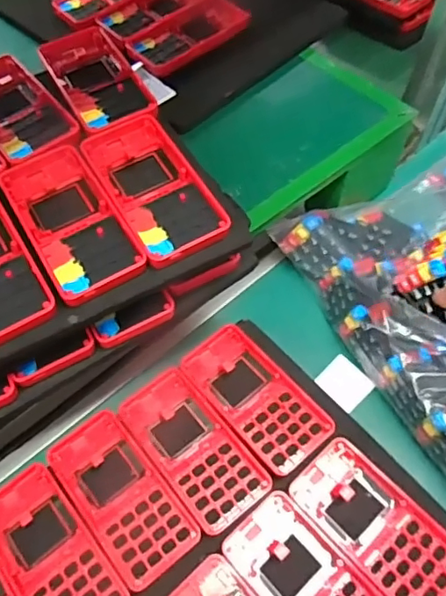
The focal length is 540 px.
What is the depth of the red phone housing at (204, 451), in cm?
41.6
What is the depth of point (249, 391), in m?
0.427
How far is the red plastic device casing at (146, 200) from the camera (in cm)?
39.1
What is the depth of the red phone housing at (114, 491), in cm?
40.0
